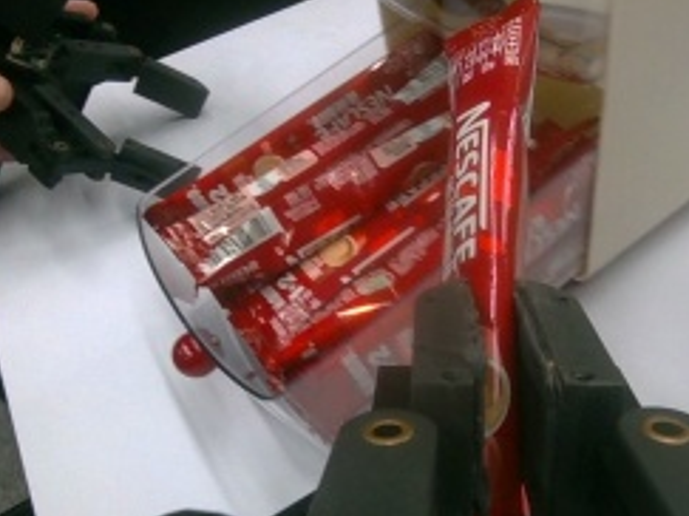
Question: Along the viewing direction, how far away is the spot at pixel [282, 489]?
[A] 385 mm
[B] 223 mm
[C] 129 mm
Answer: B

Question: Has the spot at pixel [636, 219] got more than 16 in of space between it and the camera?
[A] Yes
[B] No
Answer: B

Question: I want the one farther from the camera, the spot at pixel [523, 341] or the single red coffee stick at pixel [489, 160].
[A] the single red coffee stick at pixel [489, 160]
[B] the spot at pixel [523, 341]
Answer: A

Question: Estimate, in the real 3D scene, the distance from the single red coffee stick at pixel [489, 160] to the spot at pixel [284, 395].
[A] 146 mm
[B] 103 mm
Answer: B

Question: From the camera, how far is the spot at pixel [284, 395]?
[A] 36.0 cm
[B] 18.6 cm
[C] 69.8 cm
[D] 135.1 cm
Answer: B

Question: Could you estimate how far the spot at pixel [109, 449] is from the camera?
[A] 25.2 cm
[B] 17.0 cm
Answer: A

